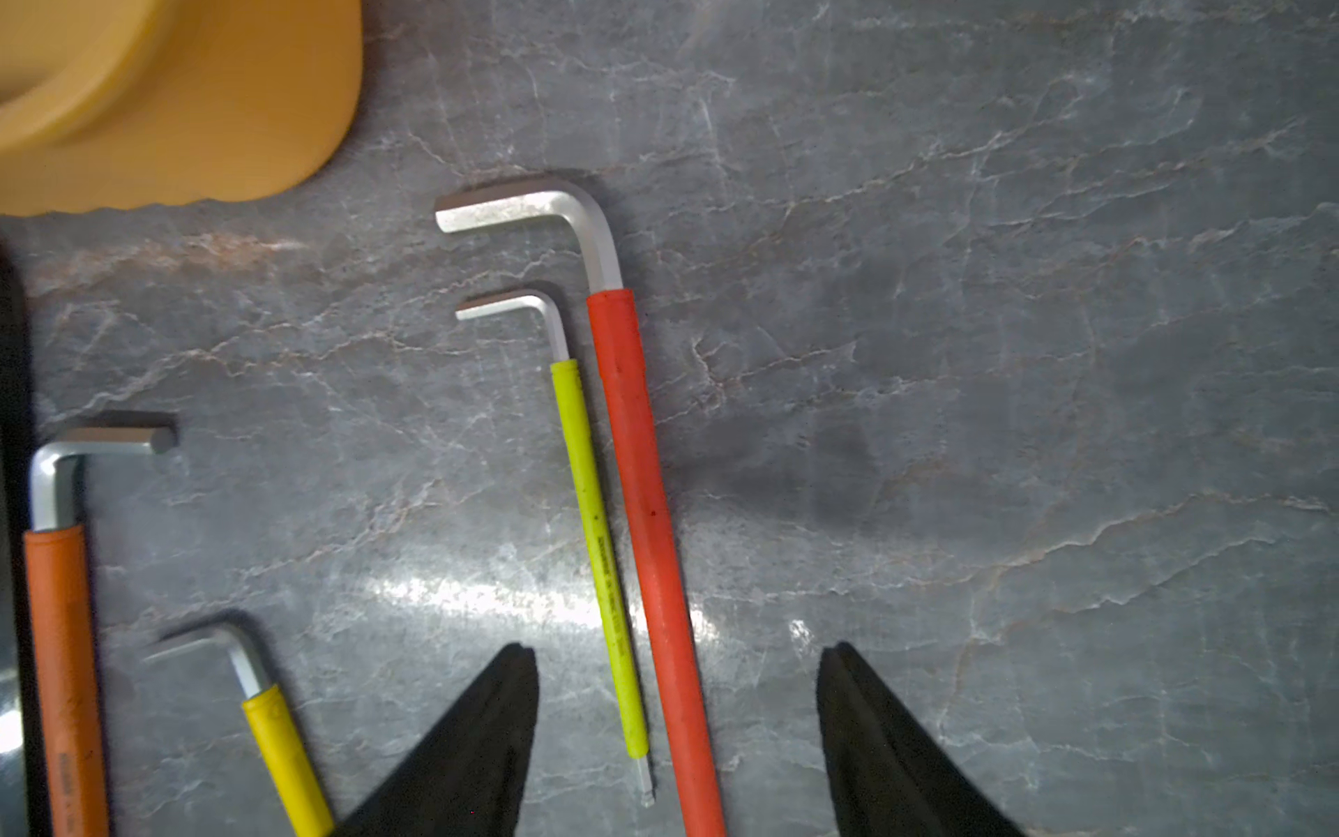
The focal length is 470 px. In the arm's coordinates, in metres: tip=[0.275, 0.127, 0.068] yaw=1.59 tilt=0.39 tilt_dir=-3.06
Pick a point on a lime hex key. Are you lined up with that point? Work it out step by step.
Lime hex key: pixel (513, 300)
Where the gripper would land: (676, 575)
Gap right in the image: about -0.050 m
Gap up in the image: about 0.079 m
Image right, in the arm's axes = (cos(yaw), sin(yaw)) = (cos(1.59), sin(1.59)) = (-0.019, 1.000)
Image up, in the arm's axes = (-sin(yaw), cos(yaw)) = (-1.000, -0.019)
Move = gap right * image right + gap up * image up = -0.050 * (-0.019, 1.000) + 0.079 * (-1.000, -0.019) = (-0.078, -0.052) m
Goal = tip + move = (0.275, 0.127) + (-0.078, -0.052) = (0.197, 0.075) m
Distance to move = sqrt((-0.078)^2 + (-0.052)^2) = 0.094 m
Lined up (within 0.02 m)? 0.094 >= 0.02, so no
